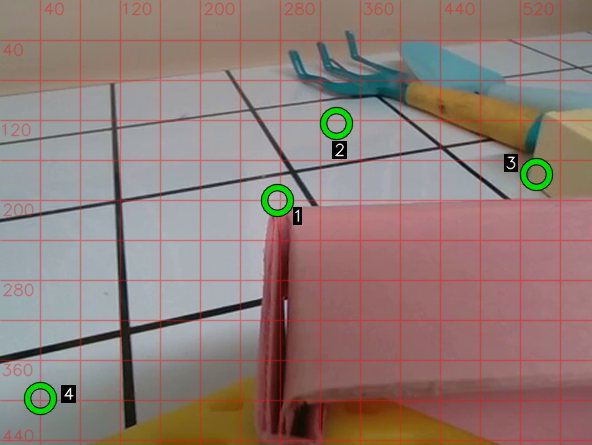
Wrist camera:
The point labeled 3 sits 276 millimeters from the camera.
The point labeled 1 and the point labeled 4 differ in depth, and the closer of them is the point labeled 4.
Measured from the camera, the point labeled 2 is 353 millimeters away.
